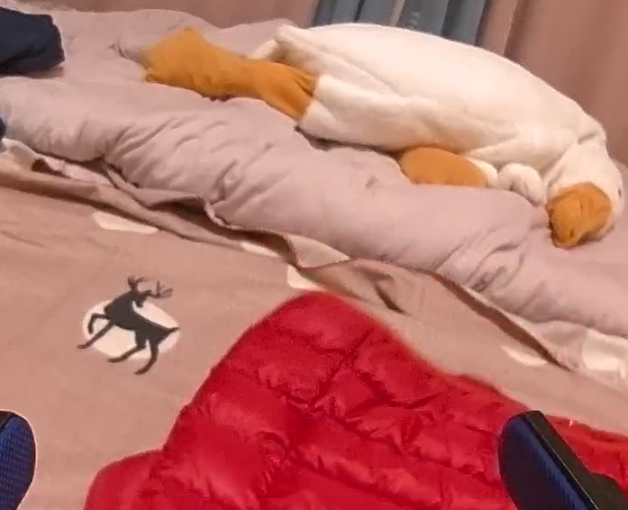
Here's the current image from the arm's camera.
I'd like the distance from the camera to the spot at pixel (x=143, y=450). Estimated at 27.5 centimeters.
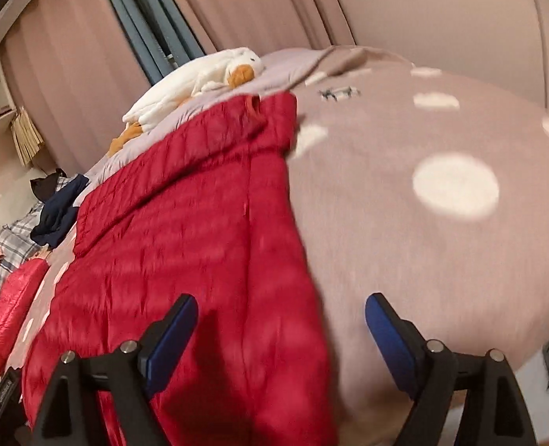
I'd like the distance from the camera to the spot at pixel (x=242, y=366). Estimated at 10.7 centimeters.
